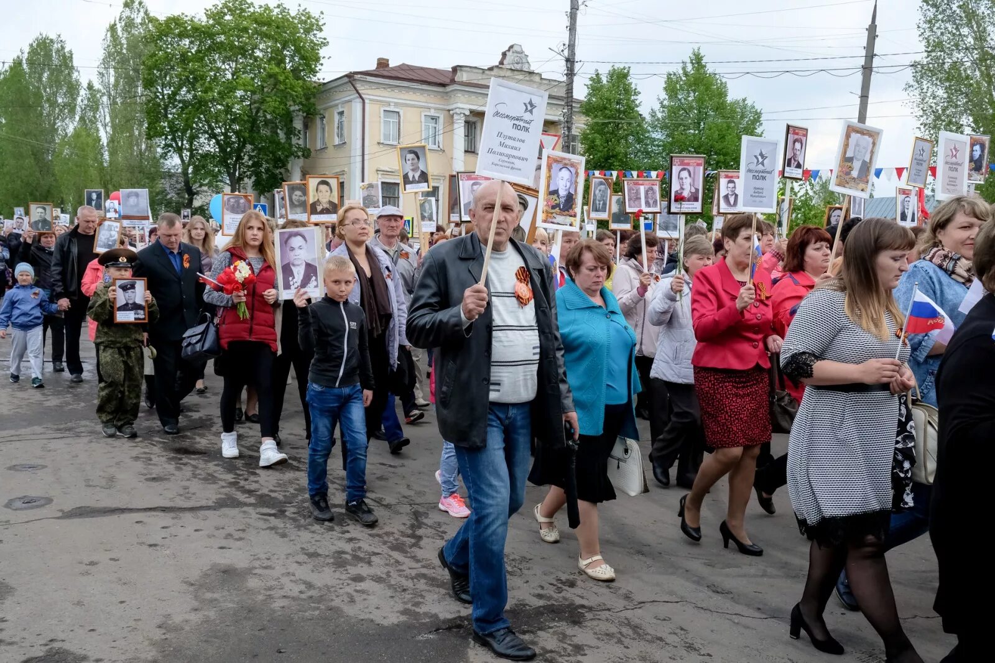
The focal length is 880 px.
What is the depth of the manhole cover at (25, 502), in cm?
579.7
